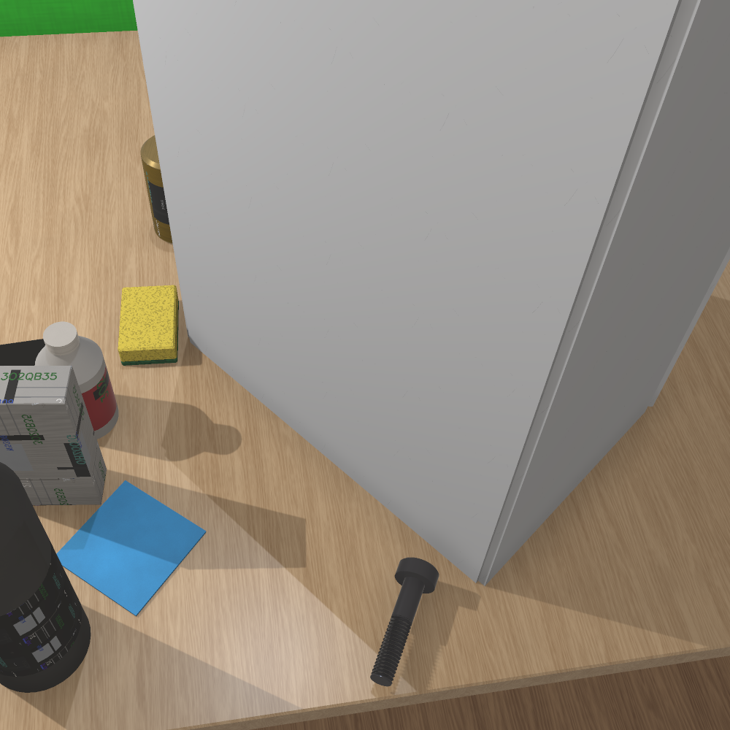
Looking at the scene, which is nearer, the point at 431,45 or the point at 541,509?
the point at 431,45

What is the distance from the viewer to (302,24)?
0.56 metres

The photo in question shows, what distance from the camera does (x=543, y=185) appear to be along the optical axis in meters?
0.49

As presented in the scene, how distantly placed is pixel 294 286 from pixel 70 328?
22.7 cm

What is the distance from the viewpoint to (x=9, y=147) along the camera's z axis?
1183mm

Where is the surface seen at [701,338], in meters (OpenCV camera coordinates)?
(0.387, -0.031, 1.039)

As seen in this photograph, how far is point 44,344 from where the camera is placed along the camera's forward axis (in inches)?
38.39

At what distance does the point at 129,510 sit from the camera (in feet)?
2.84

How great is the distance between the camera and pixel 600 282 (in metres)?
0.52

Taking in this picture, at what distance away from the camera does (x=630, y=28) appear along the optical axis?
0.40 m

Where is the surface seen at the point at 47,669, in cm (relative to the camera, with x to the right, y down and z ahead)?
(-25.8, 24.8, 73.5)

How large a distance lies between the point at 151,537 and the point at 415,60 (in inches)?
20.83

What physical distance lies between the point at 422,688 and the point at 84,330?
0.53 m

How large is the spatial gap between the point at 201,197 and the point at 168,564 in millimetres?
335

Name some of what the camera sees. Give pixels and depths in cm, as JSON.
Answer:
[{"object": "tile", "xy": [130, 547], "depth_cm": 84.2}, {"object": "sponge", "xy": [149, 325], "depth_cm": 97.4}]

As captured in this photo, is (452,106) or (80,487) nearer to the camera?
(452,106)

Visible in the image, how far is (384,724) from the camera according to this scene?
1.65m

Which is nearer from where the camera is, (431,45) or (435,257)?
(431,45)
